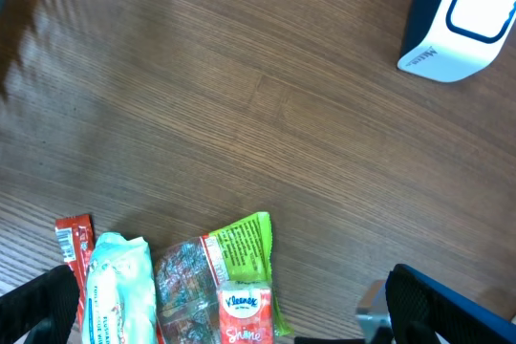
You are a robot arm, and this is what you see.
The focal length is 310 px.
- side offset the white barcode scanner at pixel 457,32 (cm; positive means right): 23.4
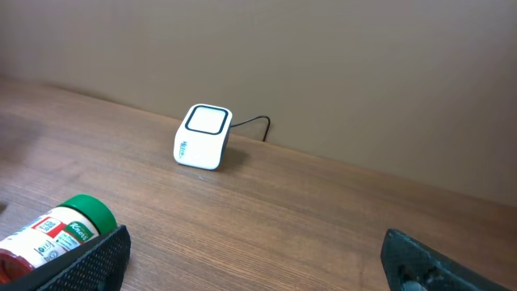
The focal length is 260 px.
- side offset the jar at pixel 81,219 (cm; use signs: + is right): -17.4
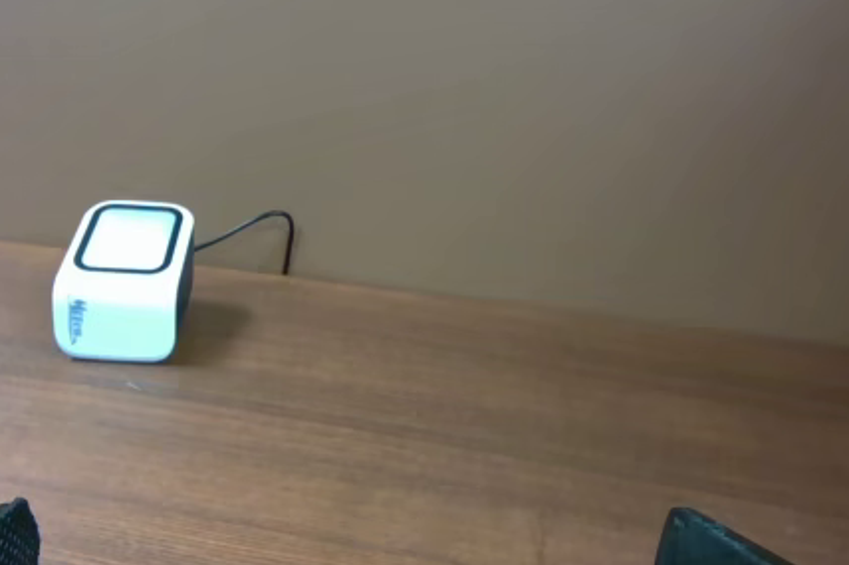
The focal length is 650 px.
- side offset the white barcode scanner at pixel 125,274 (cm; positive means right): -16.5
